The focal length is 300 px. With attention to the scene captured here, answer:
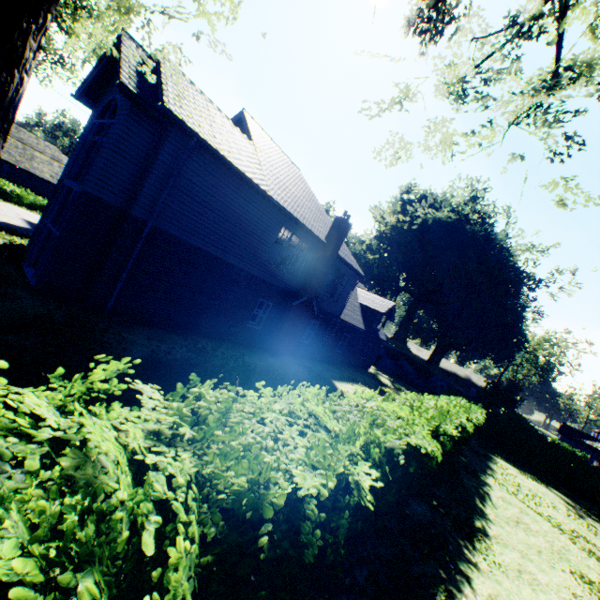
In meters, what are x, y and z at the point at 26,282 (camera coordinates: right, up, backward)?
(-9.32, 0.59, -10.23)

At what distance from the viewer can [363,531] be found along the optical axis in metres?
5.96

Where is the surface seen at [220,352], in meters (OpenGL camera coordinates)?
(-3.22, -2.15, -12.20)

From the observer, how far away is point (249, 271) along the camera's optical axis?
47.0 ft

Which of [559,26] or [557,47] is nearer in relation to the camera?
[559,26]

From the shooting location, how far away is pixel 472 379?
224 ft

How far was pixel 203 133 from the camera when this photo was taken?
10.5 m

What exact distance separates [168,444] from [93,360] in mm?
6132

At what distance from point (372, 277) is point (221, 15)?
183 ft

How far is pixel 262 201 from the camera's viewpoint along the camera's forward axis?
13.3m

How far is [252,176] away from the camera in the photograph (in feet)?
41.1

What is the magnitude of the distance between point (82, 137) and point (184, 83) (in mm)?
4407

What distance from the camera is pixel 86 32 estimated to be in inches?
167

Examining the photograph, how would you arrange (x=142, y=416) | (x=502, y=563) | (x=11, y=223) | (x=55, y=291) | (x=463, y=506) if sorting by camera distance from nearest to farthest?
(x=142, y=416), (x=502, y=563), (x=55, y=291), (x=463, y=506), (x=11, y=223)

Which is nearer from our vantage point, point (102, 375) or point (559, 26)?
point (102, 375)

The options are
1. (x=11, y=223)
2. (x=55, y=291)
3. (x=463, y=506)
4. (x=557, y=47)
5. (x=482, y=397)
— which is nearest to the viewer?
(x=557, y=47)

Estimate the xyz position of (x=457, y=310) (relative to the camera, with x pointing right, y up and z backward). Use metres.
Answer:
(22.48, -1.53, -42.69)

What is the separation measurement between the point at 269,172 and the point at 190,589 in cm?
1521

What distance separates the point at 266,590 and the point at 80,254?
1045cm

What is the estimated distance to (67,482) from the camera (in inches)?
113

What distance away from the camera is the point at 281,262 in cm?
2627

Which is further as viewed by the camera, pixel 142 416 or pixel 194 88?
pixel 194 88

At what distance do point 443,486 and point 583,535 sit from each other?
812 centimetres
